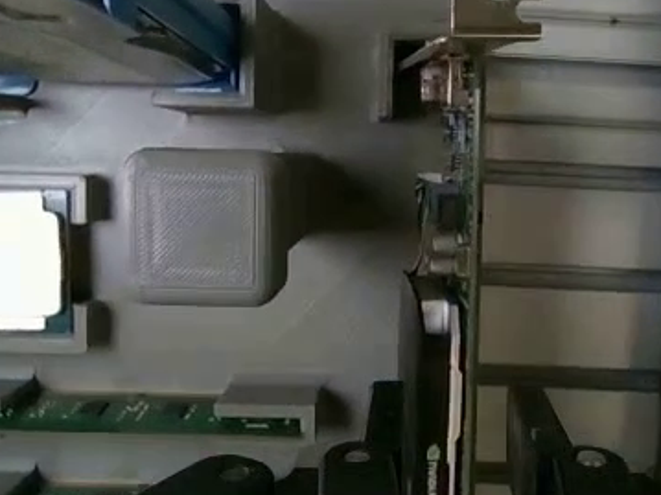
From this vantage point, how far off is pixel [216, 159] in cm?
13.4 cm
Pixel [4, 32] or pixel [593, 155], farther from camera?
Pixel [593, 155]
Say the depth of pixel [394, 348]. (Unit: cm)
27.8 cm
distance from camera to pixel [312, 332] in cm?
28.0 cm
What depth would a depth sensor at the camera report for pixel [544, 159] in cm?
27.1 cm
